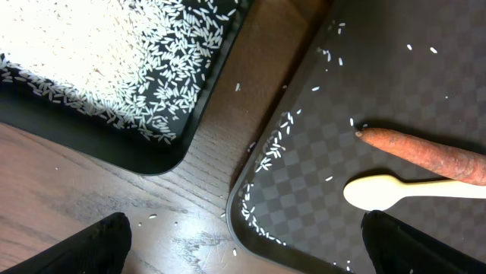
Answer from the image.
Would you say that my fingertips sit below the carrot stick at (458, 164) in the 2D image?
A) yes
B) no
A
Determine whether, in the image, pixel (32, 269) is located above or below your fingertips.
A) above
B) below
B
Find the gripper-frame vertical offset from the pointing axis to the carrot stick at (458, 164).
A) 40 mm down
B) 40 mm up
A
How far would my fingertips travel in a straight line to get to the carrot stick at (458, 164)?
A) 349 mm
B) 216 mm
B
